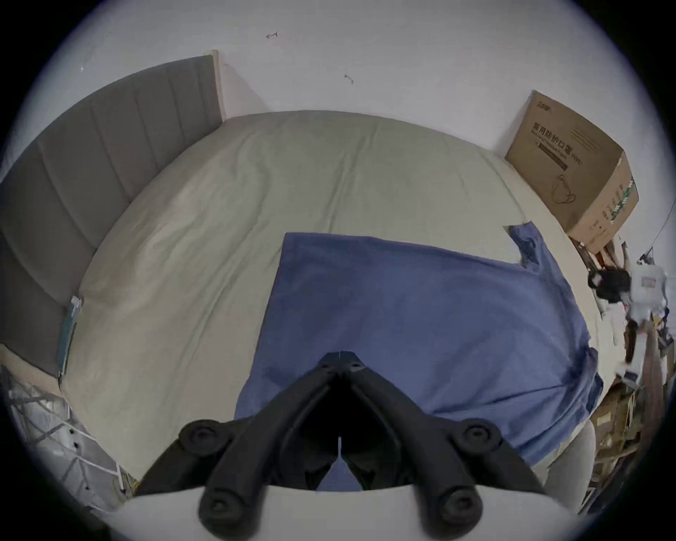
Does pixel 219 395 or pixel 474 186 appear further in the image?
pixel 474 186

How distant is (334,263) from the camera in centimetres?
24.4

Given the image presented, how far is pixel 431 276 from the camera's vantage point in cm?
24.6

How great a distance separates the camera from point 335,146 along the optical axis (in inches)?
17.47

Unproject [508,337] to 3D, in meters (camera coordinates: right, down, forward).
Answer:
(0.237, 0.092, 0.202)

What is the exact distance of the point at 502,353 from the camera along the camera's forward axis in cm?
19.3

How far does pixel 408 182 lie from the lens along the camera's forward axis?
37.1cm

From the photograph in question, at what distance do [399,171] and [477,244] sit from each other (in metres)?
0.229

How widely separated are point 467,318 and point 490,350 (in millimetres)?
56

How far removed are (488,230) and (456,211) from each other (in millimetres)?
76

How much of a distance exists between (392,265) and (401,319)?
0.237ft

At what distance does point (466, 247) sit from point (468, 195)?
19.2cm

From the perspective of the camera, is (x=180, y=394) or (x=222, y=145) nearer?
(x=180, y=394)

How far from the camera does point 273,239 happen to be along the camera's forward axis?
0.856 feet

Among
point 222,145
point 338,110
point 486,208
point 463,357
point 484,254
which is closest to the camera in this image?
point 463,357

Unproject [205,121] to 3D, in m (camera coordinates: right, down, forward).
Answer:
(-0.533, -0.599, 0.533)

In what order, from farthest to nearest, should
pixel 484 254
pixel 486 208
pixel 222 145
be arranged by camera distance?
pixel 222 145 > pixel 486 208 > pixel 484 254

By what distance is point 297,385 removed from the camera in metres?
0.077

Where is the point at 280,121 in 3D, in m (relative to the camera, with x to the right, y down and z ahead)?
(-0.214, -0.554, 0.586)

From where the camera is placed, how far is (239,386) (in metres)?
0.159

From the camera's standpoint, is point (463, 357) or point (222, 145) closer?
point (463, 357)

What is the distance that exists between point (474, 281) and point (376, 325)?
0.165 m

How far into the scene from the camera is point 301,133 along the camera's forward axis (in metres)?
0.496
